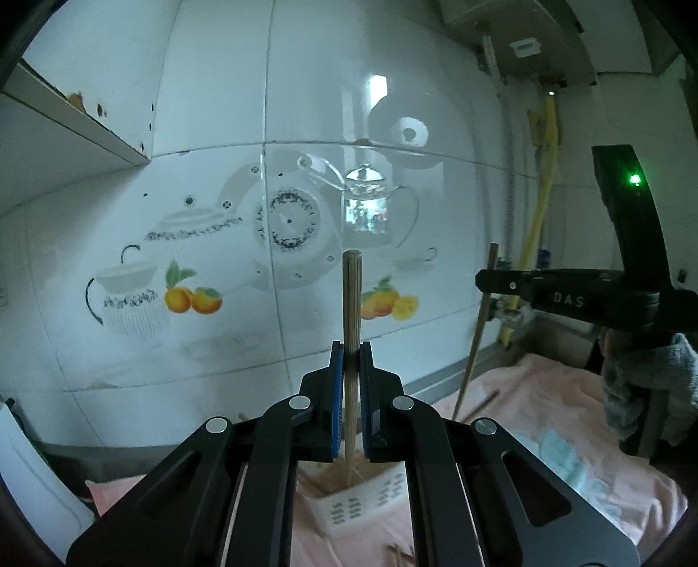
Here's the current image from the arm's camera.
Measured from the camera, the surface at column 350, row 162 is 11.4 inches away.
Measured from the camera, the surface at column 199, row 101 is 7.8 inches away.
Measured from the camera, the surface at column 128, row 320 is 8.6 inches away.
Measured from the camera, the surface at column 386, row 184 is 12.5 inches away.
Measured from the camera, the surface at column 328, row 278 is 12.4 inches away.
Measured from the camera, the surface at column 325, row 232 is 11.8 inches away.
